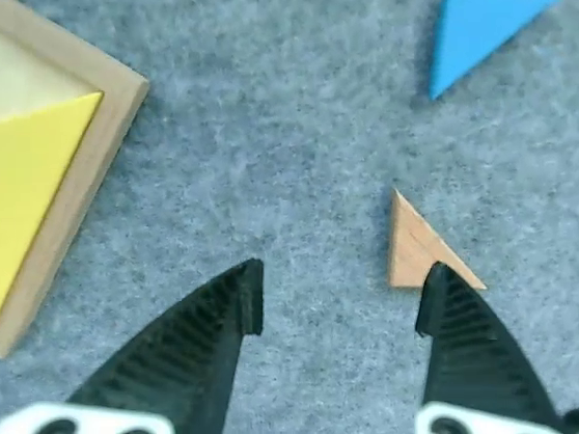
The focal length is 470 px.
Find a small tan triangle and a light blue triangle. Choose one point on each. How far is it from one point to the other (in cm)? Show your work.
Small tan triangle: at (416, 247), depth ≈ 16.6 cm
Light blue triangle: at (478, 29), depth ≈ 15.0 cm
Offset across the image ≈ 7.4 cm
Depth offset = 16.6 - 15.0 = 1.6 cm
Distance = sqrt(offset across the image^2 + depth offset^2) = sqrt(7.4^2 + 1.6^2) = 7.6 cm
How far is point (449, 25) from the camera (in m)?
0.151
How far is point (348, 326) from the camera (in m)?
0.179
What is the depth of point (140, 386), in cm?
8.1
